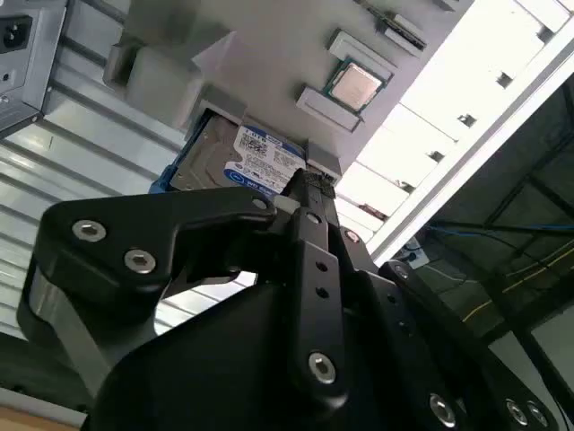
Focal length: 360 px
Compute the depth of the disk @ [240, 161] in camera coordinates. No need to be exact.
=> Approx. 23 cm
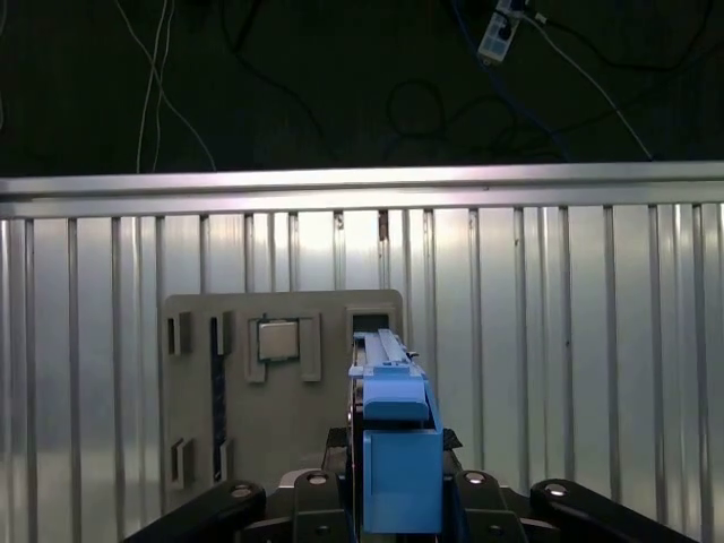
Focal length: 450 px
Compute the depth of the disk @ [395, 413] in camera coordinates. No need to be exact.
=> Approx. 12 cm
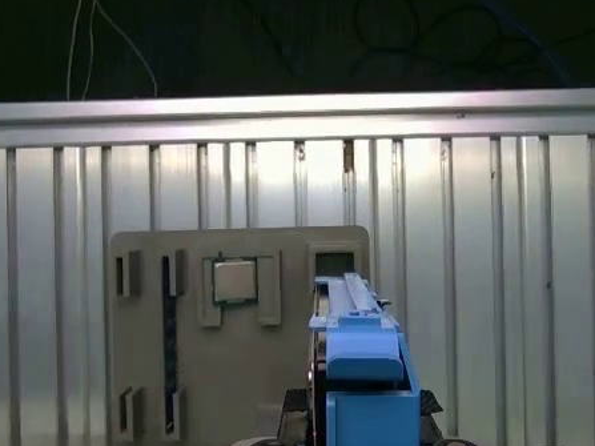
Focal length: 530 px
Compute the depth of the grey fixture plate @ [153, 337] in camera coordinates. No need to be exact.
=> Approx. 43 cm
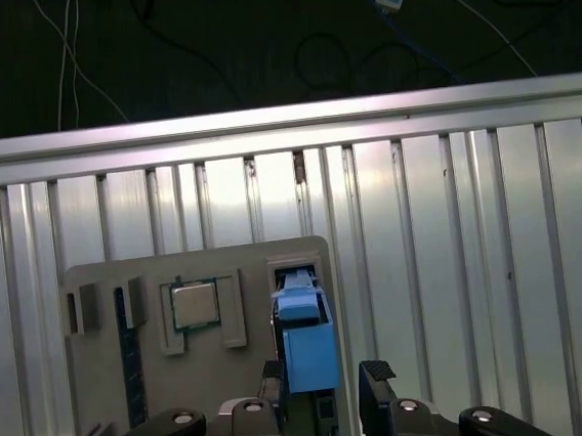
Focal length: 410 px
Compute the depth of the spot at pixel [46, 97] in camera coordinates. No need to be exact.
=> Approx. 118 cm
